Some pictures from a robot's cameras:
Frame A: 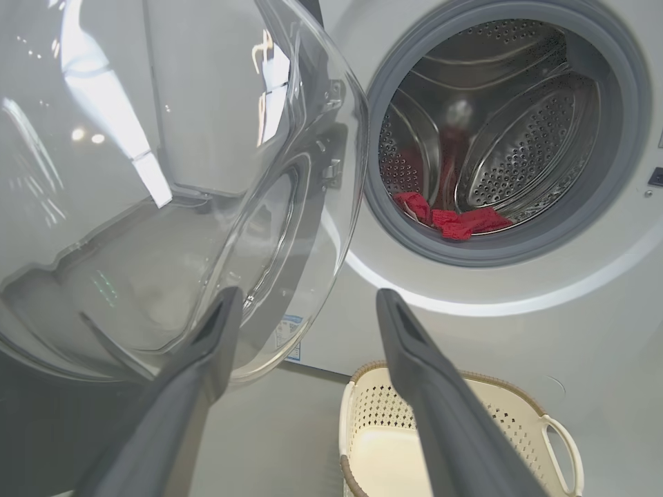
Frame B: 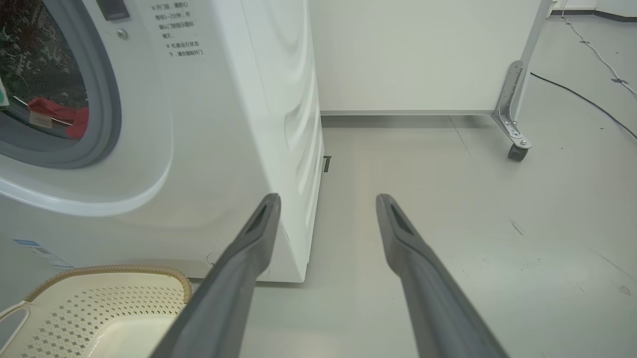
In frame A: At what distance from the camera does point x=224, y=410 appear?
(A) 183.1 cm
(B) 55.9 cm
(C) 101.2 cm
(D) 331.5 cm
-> (B) 55.9 cm
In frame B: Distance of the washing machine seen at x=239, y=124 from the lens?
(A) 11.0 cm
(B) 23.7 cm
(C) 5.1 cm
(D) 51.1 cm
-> (B) 23.7 cm
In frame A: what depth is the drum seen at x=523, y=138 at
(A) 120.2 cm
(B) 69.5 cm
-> (B) 69.5 cm
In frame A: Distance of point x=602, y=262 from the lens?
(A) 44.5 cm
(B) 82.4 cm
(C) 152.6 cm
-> (A) 44.5 cm
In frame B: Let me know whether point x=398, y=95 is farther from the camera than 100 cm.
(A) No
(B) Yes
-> (A) No
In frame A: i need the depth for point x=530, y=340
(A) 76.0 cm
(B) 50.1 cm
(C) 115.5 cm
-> (B) 50.1 cm
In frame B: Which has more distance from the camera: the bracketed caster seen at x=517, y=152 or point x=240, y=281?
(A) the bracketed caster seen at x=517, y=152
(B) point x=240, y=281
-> (A) the bracketed caster seen at x=517, y=152
